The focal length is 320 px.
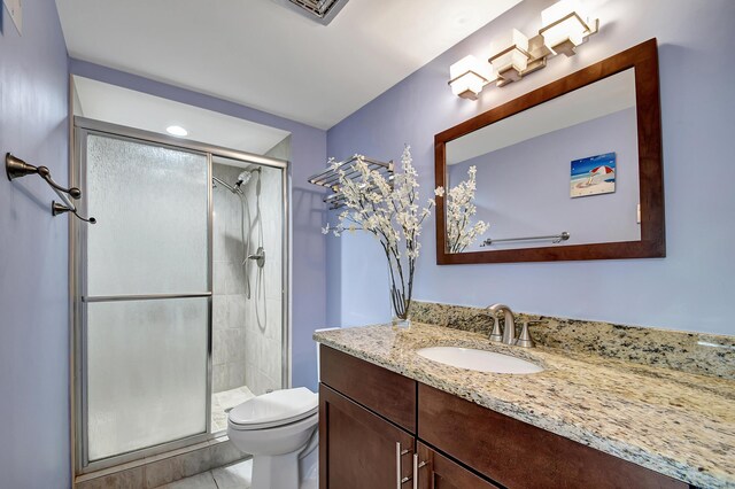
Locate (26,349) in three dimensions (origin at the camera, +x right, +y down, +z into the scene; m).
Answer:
(-1.00, 0.31, 0.95)

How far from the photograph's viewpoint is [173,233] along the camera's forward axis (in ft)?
6.62

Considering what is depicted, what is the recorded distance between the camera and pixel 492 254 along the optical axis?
135 cm

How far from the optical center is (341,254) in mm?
2330

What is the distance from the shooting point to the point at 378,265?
197 centimetres

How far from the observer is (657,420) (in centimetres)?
59

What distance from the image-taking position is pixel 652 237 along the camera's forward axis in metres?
0.93

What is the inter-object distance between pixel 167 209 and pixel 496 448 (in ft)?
6.94

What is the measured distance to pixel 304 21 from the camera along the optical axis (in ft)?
4.62

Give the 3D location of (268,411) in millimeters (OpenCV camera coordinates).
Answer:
(-532, 895, 1726)

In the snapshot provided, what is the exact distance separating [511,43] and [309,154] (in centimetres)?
160

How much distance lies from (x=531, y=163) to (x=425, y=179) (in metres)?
0.54

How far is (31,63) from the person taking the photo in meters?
0.99

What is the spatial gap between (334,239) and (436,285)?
1.04m

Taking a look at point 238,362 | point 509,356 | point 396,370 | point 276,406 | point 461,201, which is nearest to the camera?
point 396,370

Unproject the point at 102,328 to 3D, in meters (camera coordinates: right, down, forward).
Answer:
(-1.46, 0.47, 1.78)

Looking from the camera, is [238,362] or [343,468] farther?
[238,362]

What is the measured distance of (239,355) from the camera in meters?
3.14

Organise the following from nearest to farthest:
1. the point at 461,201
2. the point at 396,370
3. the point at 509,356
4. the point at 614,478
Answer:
the point at 614,478 → the point at 396,370 → the point at 509,356 → the point at 461,201

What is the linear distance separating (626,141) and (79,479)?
2.82m

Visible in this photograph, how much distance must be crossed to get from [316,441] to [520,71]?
6.50 ft

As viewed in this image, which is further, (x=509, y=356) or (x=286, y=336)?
(x=286, y=336)

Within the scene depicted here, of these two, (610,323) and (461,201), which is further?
(461,201)
